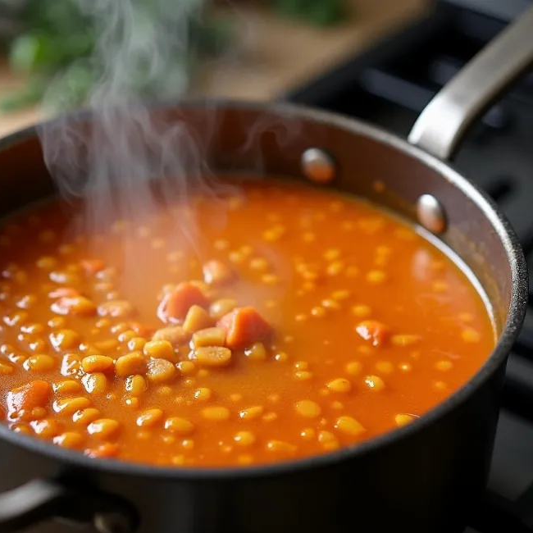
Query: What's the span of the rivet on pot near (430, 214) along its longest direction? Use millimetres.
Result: That's around 16 mm.
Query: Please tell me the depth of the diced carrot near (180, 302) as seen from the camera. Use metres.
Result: Around 0.542 m.
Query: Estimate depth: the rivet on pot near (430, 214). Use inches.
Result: About 22.9 in from the camera.
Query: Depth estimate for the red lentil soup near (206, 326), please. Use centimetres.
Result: Estimated at 53.4 cm.
